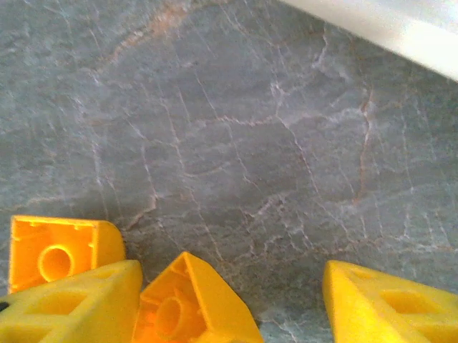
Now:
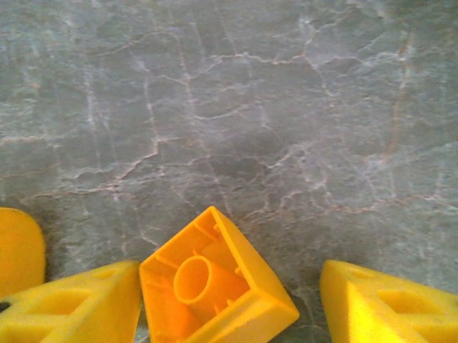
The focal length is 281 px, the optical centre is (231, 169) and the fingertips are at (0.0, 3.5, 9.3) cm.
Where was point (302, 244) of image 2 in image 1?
[285, 283]
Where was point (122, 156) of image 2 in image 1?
[126, 211]
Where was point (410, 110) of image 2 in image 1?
[375, 159]
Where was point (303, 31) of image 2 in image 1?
[274, 94]
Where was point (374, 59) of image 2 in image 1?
[339, 115]
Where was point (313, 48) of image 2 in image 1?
[284, 109]
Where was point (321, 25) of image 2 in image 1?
[290, 88]
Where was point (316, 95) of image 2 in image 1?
[290, 150]
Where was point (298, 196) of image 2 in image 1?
[279, 240]
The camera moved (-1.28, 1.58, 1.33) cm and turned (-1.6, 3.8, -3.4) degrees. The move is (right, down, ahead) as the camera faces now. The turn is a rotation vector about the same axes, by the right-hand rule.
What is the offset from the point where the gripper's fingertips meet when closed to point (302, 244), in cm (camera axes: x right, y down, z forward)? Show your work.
Match in image 1: (285, 283)
Lens distortion: small
Without the rotation = (285, 283) rotated by (1.6, -3.8, 3.4) degrees = (259, 275)
Disparity in x = 259 − 302 = -43 px
Pixels from centre = 259 − 231 = 28 px
Depth = (focal length × move right − pixels from centre × move ahead) / disparity = (281 × (-1.28) − 28 × 1.33) / (-43) = (-359.68 − 37.24) / (-43) = -396.92 / (-43) = 9.2 cm
Right of the camera = (x − centre x) × depth / focal length = (302 − 231) × 9.2 / 281 = 2.3 cm
Down from the camera = (y − centre y) × depth / focal length = (244 − 169) × 9.2 / 281 = 2.5 cm
Offset = (right, down, depth) − fingertips = (2.3, 2.5, 9.2) − (0.0, 3.5, 9.3) = (2.3, -1.0, -0.1) cm
Is that point where the fingertips would close? maybe
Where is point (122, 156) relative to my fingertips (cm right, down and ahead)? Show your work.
Match in image 1: (126, 211)
Lens distortion: small
Without the rotation = (126, 211) rotated by (1.6, -3.8, 3.4) degrees = (102, 197)
Disparity in y = 197 − 156 = 41 px
Pixels from centre = 197 − 169 = 28 px
Depth = (focal length × move down − pixels from centre × move ahead) / disparity = (281 × 1.58 − 28 × 1.33) / 41 = (443.98 − 37.24) / 41 = 406.74 / 41 = 9.9 cm
Right of the camera = (x − centre x) × depth / focal length = (122 − 231) × 9.9 / 281 = -3.8 cm
Down from the camera = (y − centre y) × depth / focal length = (156 − 169) × 9.9 / 281 = -0.5 cm
Offset = (right, down, depth) − fingertips = (-3.8, -0.5, 9.9) − (0.0, 3.5, 9.3) = (-3.8, -4.0, 0.6) cm
Is that point where the fingertips would close? no
